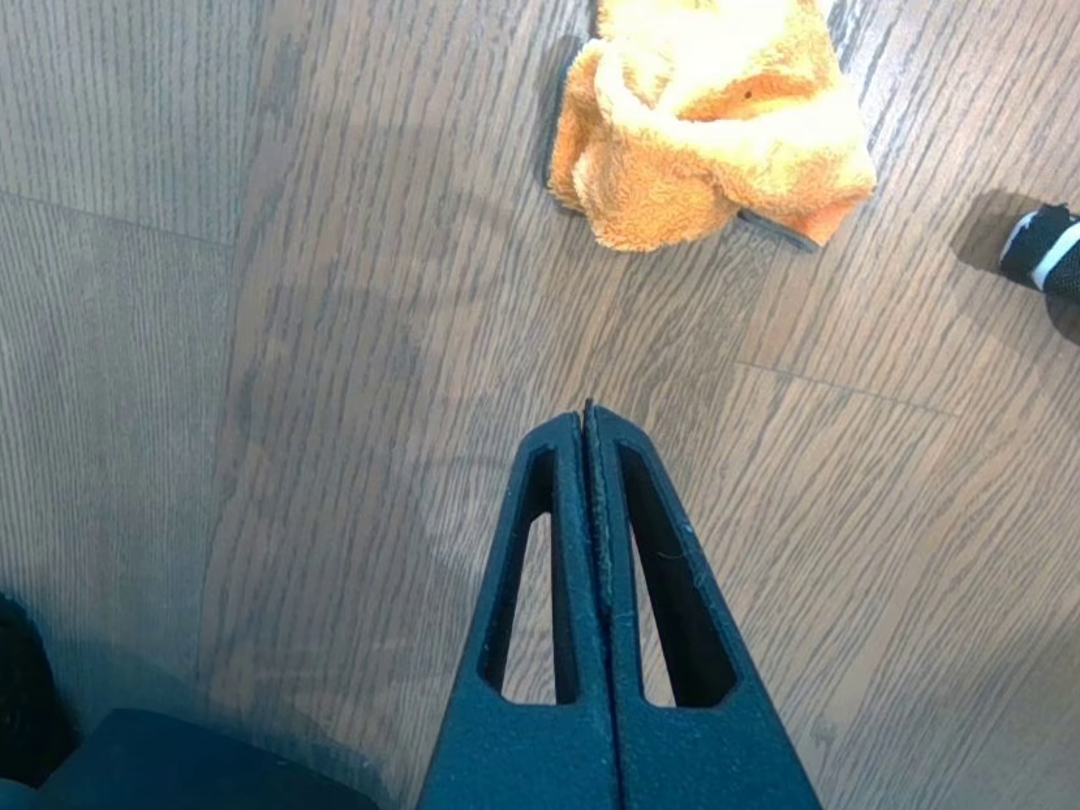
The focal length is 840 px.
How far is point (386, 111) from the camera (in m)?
0.37
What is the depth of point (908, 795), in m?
0.56
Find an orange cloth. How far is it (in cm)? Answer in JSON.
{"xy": [711, 128], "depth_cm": 30.6}
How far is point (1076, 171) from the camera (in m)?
0.38
